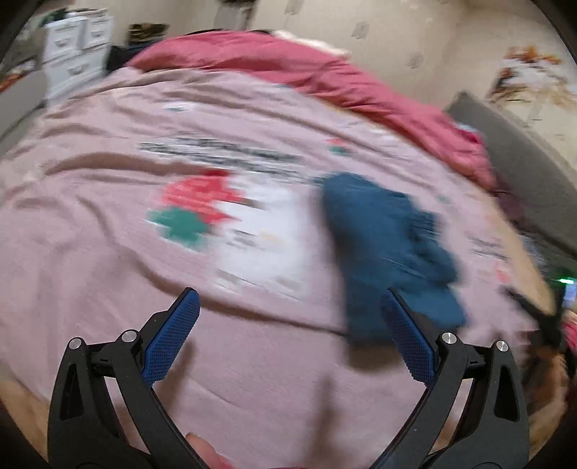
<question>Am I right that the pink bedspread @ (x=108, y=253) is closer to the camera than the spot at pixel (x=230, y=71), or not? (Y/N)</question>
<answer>Y</answer>
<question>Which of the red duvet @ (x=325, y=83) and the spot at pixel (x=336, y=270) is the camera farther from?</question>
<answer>The red duvet @ (x=325, y=83)</answer>
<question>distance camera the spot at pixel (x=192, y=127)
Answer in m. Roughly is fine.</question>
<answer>0.28 m</answer>
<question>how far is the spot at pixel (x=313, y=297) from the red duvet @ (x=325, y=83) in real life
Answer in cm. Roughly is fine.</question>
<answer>77 cm</answer>
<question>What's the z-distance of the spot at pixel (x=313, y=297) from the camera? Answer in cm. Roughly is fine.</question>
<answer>18 cm</answer>
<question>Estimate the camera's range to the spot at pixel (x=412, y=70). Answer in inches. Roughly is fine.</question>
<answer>77 in</answer>
